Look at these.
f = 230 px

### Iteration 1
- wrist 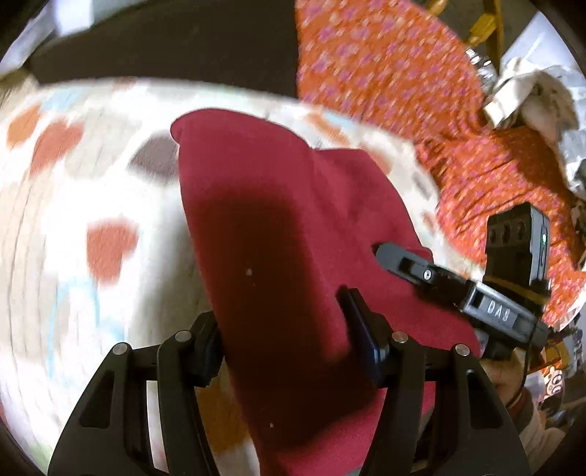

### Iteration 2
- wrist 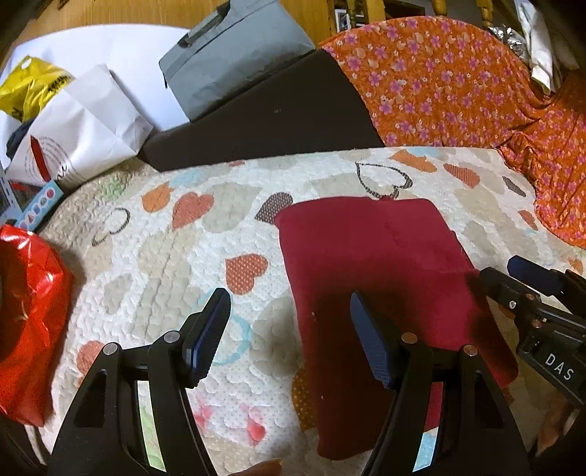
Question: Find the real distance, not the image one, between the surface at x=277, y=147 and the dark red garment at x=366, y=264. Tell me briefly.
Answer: That's roughly 401 mm.

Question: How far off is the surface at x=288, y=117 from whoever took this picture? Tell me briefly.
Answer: Its depth is about 452 mm.

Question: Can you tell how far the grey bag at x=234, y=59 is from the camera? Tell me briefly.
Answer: Roughly 371 mm from the viewpoint.

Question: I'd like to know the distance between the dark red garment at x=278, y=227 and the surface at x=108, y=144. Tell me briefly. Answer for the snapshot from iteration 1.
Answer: I'd say 246 mm.

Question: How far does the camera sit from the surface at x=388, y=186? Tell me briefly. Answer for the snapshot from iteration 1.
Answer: Roughly 187 mm from the viewpoint.

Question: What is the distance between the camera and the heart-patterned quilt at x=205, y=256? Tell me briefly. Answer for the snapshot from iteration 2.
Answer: Looks like 297 mm.

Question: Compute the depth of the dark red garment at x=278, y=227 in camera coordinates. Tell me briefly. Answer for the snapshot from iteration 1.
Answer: Roughly 123 mm from the viewpoint.

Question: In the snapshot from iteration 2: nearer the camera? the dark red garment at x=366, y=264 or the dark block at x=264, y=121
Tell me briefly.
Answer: The dark red garment is in front.

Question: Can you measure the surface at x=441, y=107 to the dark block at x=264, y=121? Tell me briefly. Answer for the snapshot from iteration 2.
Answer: It's about 441 mm.

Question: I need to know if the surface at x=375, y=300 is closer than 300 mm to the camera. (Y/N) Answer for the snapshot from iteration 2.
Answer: Y

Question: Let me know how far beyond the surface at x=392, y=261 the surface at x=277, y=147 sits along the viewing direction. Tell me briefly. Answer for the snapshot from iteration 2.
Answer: Depth difference is 313 mm.

